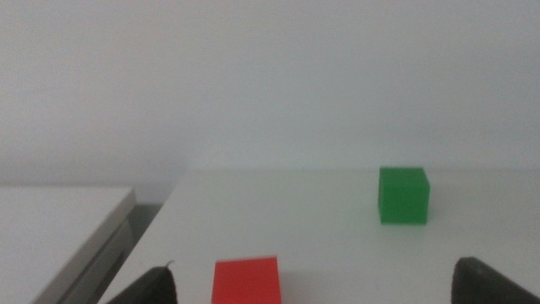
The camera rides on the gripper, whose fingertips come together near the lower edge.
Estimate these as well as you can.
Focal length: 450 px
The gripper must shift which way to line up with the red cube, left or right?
left
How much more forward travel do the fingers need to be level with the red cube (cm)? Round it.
about 17 cm
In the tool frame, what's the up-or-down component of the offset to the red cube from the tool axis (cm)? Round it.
down 13 cm
